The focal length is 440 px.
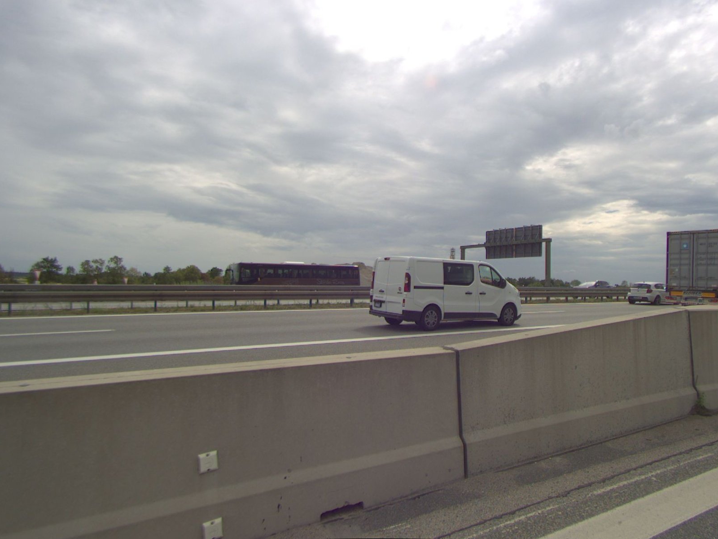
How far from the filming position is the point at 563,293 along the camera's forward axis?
31.9 meters

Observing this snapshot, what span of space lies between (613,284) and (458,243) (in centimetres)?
4395

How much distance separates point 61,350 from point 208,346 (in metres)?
2.36

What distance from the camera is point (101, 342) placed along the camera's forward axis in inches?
346

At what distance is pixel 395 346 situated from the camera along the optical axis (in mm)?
8652

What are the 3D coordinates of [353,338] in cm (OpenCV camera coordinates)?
(-11, 146, 975)

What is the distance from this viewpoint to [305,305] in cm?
1864

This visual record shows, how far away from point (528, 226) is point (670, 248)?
130ft

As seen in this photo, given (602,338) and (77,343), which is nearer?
(602,338)

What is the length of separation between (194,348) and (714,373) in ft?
26.1

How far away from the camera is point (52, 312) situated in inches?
562

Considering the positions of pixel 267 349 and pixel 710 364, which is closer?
pixel 710 364

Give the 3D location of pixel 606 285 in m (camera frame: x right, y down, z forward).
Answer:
(17.62, 1.11, 30.50)

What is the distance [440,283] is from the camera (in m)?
12.0

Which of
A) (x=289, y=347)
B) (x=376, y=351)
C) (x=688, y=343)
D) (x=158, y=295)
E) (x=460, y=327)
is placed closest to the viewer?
(x=688, y=343)

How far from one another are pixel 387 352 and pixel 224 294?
10.6 m

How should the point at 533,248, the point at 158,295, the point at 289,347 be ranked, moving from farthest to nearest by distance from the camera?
the point at 533,248
the point at 158,295
the point at 289,347

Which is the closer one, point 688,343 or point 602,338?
point 602,338

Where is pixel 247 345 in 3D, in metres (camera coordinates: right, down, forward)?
(-2.16, 1.42, 8.76)

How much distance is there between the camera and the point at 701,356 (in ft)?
16.4

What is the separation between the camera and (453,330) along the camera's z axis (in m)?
11.1

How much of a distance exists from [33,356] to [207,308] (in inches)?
360

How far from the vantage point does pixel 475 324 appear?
1264 centimetres
